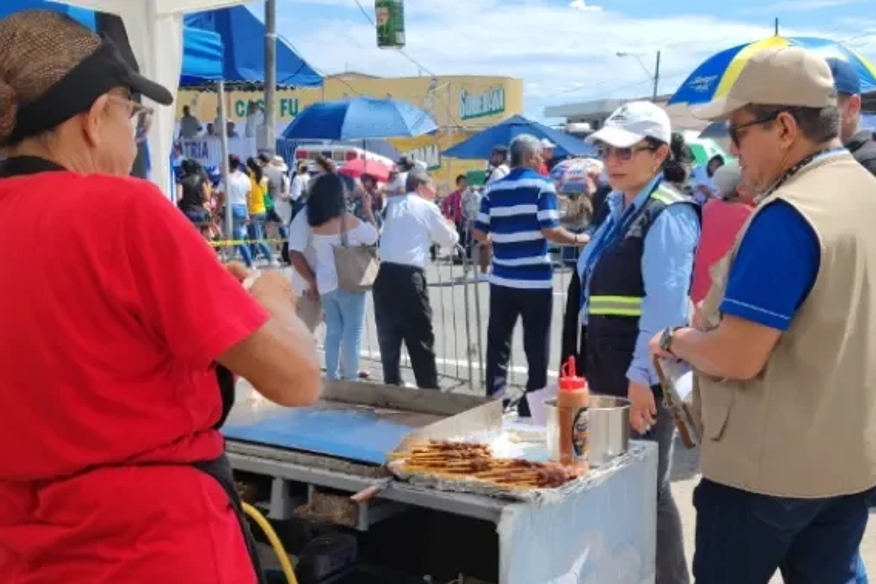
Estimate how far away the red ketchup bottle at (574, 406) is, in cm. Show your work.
Endpoints: (572, 357), (572, 466)
Physical size ≈ 29.6 cm
Size in the image = 466 - 357 = 109 px
Focal length ≈ 950 px
Distance = focal length · physical size / size in the image = 950 · 29.6 / 109 = 258.0 cm
